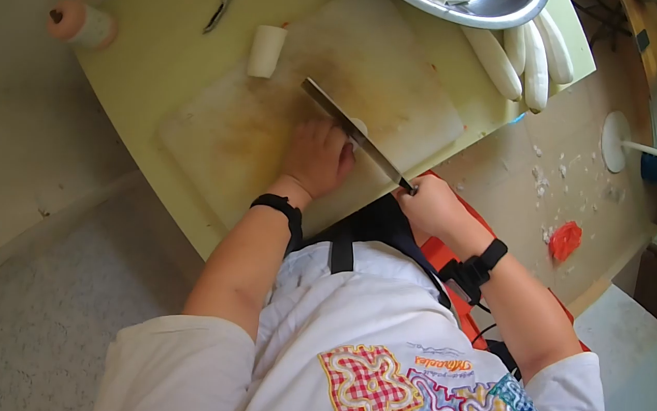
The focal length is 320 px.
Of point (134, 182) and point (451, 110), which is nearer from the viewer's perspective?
point (451, 110)

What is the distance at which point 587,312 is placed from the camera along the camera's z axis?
1.81m

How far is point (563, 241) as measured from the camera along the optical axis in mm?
1626

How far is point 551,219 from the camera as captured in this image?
1.61 m

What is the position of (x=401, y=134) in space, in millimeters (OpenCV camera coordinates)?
(122, -118, 509)

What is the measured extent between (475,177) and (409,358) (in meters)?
1.35

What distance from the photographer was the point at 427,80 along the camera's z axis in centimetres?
48.3

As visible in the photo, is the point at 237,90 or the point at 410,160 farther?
the point at 410,160

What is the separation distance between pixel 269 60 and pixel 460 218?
357mm

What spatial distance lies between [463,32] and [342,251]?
433 mm

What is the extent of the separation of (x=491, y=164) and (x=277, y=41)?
1.31 meters

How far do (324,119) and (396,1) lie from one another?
0.794 feet

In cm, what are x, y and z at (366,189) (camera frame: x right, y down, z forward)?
(6.2, -2.7, 51.7)

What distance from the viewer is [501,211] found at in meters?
1.50

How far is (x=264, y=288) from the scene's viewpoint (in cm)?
33.5

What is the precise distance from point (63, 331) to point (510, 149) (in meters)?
1.83

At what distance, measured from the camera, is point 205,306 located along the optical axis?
27.5 cm

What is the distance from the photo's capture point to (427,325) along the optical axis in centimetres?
30.9

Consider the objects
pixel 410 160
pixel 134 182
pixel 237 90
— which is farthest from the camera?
pixel 134 182

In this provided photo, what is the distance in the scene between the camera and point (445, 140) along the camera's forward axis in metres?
0.52

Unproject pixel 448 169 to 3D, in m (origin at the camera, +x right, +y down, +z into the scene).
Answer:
(0.537, -0.164, 1.350)

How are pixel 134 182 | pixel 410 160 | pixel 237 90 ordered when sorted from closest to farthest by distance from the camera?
pixel 237 90 < pixel 410 160 < pixel 134 182
